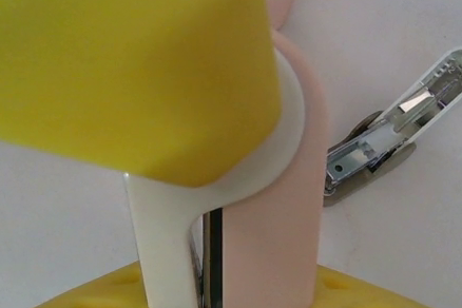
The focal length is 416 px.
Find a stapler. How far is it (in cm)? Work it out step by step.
Pixel: (412, 117)
Edge pixels: (389, 107), (415, 139)
Size in the image = √((415 - 389)² + (139 - 107)²) = 41 px
True size ≈ 2.2 cm
Distance = focal length × true size / size in the image = 416 × 2.2 / 41 = 22.3 cm
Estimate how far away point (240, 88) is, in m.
0.047
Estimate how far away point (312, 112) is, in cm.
5.8
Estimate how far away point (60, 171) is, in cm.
23.0
